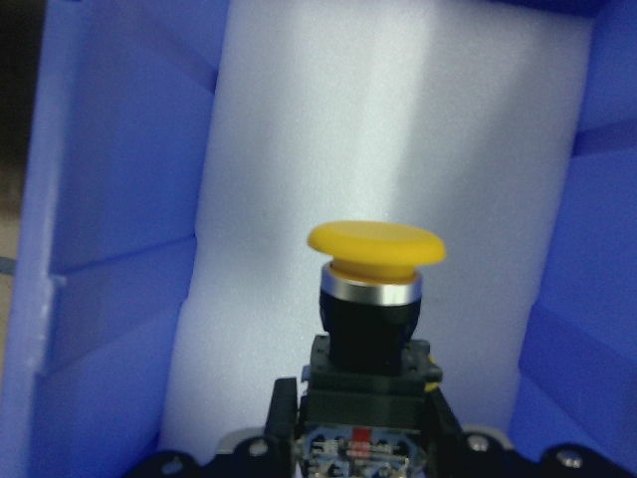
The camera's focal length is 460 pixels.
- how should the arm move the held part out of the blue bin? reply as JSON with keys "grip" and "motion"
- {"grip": "keep the jaws closed firmly on it", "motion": "lift straight up, clear of the bin walls, before moving sideways"}
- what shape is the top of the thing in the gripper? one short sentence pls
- It's a round, flat mushroom-style cap.
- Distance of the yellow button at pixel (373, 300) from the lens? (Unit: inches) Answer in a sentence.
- The z-distance from the camera to the yellow button at pixel (373, 300) is 5.3 inches.
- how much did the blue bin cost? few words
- Can't tell from the photo.
